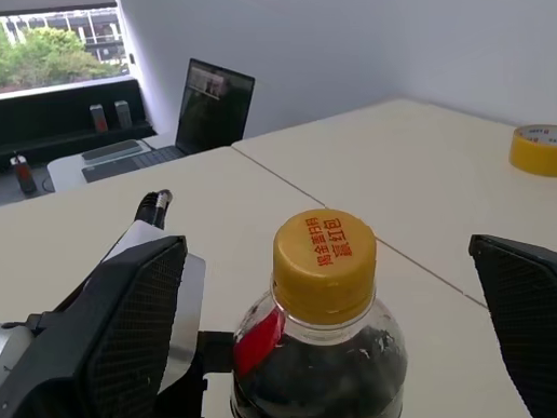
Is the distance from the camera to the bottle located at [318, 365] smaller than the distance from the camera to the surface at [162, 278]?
no

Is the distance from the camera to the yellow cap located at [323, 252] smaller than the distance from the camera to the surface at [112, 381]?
no

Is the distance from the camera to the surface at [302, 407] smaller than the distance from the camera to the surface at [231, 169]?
yes

